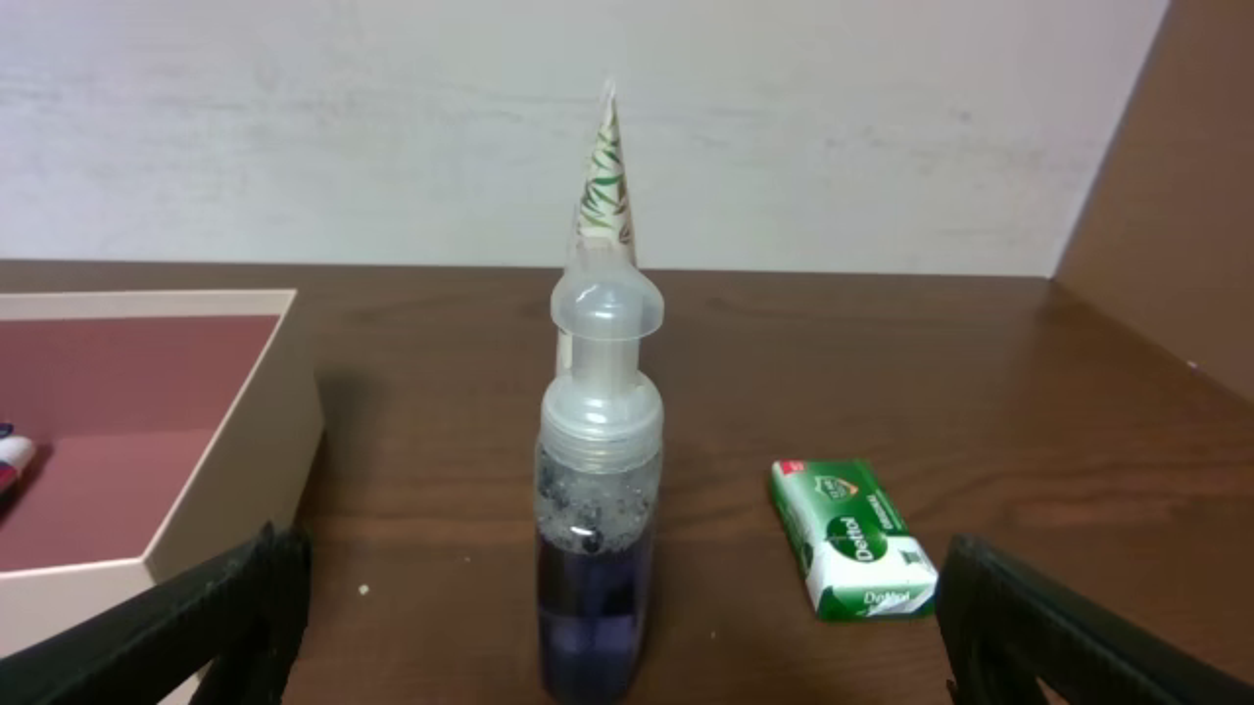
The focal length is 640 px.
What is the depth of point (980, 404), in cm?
45.5
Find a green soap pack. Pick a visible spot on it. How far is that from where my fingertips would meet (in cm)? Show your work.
Where the fingertips would meet: pixel (619, 583), depth ≈ 9.5 cm
Green soap pack: pixel (868, 570), depth ≈ 28.1 cm
Forward = object depth - fingertip depth = 28.1 - 9.5 = 18.6 cm
Right of the fingertips ≈ 11.0 cm
Down from the fingertips ≈ 6.4 cm
Distance = sqrt(forward^2 + right^2 + down^2) = sqrt(18.6^2 + 11.0^2 + 6.4^2) = 22.5 cm
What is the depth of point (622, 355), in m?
0.18
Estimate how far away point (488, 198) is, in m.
0.57
